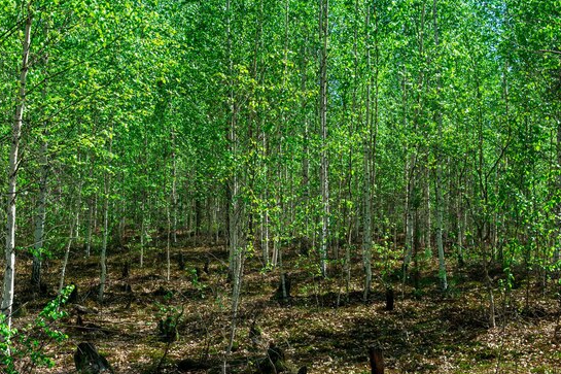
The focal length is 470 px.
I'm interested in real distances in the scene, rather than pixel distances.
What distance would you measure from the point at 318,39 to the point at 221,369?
17.8 meters

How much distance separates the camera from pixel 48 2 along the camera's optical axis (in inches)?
446

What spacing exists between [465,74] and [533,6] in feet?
21.1

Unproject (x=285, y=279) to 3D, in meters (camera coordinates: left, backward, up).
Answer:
(-0.24, -21.64, -4.26)

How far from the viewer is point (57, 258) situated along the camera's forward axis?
27.1 metres

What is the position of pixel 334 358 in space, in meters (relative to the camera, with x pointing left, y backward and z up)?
(-1.50, -13.14, -4.79)

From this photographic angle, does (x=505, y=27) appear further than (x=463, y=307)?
Yes

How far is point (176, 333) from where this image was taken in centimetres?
1493

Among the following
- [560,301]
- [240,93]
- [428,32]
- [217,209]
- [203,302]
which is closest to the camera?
[240,93]

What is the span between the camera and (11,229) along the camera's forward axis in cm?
1172

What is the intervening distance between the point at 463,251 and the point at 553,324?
7.16 m

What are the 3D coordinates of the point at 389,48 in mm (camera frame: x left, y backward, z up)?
(-5445, -23601, 6875)

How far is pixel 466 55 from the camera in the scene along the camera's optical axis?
18.1m

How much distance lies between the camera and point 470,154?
55.4 feet

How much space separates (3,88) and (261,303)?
1207 cm

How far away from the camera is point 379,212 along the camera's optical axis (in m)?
41.6

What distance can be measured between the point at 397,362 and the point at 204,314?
7827mm

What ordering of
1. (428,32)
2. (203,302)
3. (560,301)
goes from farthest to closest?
(428,32)
(203,302)
(560,301)

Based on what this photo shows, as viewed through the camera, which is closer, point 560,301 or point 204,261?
point 560,301

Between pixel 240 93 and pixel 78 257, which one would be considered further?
pixel 78 257

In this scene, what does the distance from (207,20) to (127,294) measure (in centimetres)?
1540

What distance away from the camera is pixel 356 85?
22.4 meters

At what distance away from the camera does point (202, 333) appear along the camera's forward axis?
15.9m
